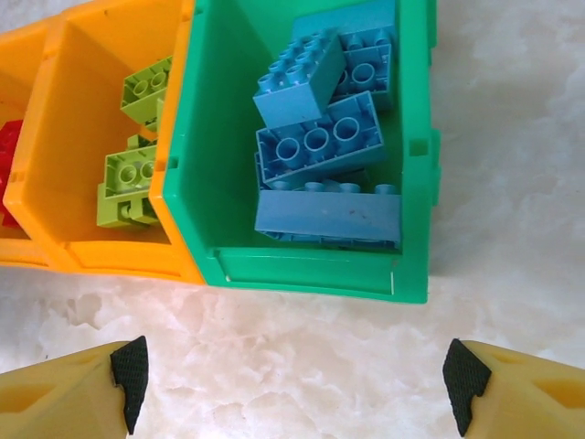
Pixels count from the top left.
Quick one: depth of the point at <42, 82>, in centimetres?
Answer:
24 centimetres
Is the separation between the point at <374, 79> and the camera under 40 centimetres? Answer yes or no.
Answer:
Yes
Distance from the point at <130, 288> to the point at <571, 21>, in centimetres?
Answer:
33 centimetres
